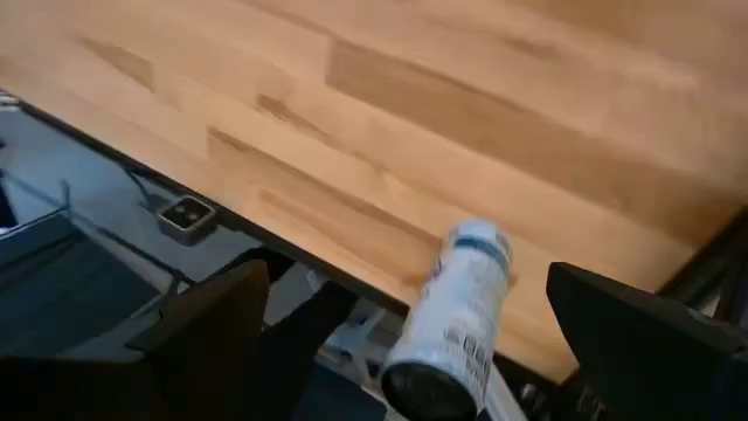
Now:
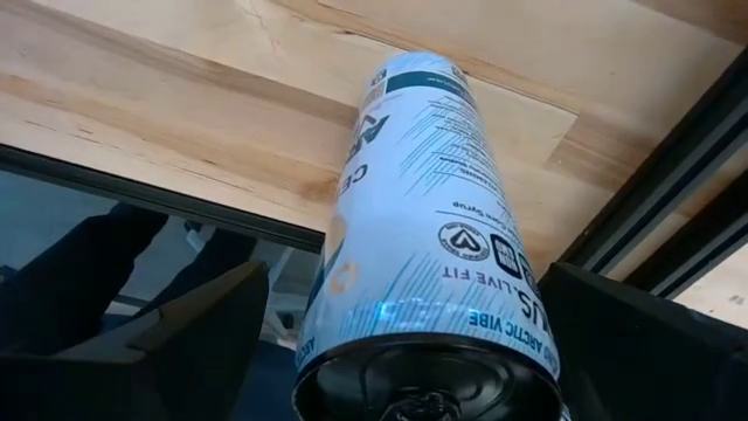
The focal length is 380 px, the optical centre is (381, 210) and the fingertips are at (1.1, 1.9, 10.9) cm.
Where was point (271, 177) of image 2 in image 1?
[388, 268]
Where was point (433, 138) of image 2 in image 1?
[465, 281]
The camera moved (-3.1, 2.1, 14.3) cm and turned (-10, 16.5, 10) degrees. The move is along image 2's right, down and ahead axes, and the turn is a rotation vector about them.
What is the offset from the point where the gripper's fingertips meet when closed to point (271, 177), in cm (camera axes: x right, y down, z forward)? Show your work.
Match in image 1: (388, 268)
Lens distortion: small
Without the rotation = (388, 268) rotated by (10, -16.5, -10) degrees = (281, 210)
Parallax in y = 210 - 177 = 33 px
Pixels from centre = 210 - 210 = 0 px
Depth = (focal length × move down - pixels from centre × move ahead) / parallax = (380 × 2.1 - 0 × 14.3) / 33 = (798 - 0) / 33 = 798 / 33 = 24.2 cm
Right of the camera = (x - centre x) × depth / focal length = (271 - 381) × 24.2 / 380 = -7.0 cm
Down from the camera = (y - centre y) × depth / focal length = (177 - 210) × 24.2 / 380 = -2.1 cm
Offset = (right, down, depth) - fingertips = (-7.0, -2.1, 24.2) - (1.1, 1.9, 10.9) = (-8.1, -4.0, 13.3) cm
If I closed now, would that point be between the fingertips? no
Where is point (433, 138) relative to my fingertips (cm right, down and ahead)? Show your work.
Match in image 1: (465, 281)
Lens distortion: small
Without the rotation = (465, 281) rotated by (10, -16.5, -10) degrees = (359, 207)
Parallax in x = 359 - 433 = -74 px
Pixels from centre = 359 - 381 = -22 px
Depth = (focal length × move right - pixels from centre × move ahead) / parallax = (380 × (-3.1) - (-22) × 14.3) / (-74) = (-1178 - (-314.6)) / (-74) = -863.4 / (-74) = 11.7 cm
Right of the camera = (x - centre x) × depth / focal length = (433 - 381) × 11.7 / 380 = 1.6 cm
Down from the camera = (y - centre y) × depth / focal length = (138 - 210) × 11.7 / 380 = -2.2 cm
Offset = (right, down, depth) - fingertips = (1.6, -2.2, 11.7) - (1.1, 1.9, 10.9) = (0.5, -4.1, 0.8) cm
If I closed now, would that point be between the fingertips? no
